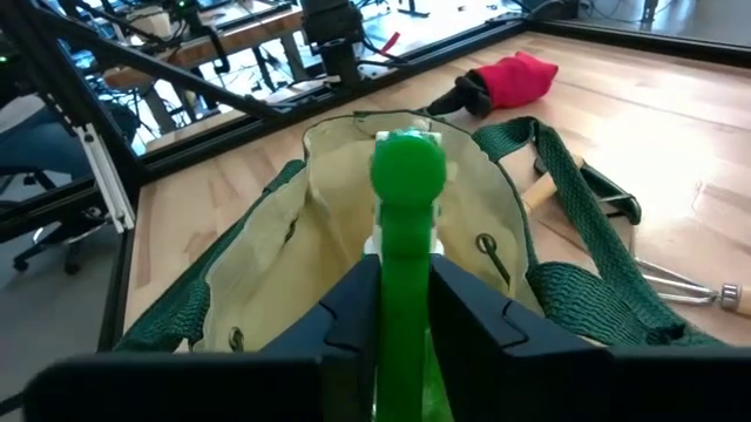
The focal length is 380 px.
### In the wrist camera image, what side-to-side and up-down translation aligns the tool tip with the green spray bottle @ 406,217? I need it in inches.
0.1 in left, 1.0 in up

### Which side of the fingers is the strap handles @ 563,186 on, and how far over? I need it in inches.
3.2 in right

### If the gripper moves 7 in in the direction it points, is it still short of the strap handles @ 563,186, or not? Return a boolean.
false

### Tell me the distance between the camera and the green spray bottle @ 406,217. I need it in inches.
about 3.2 in

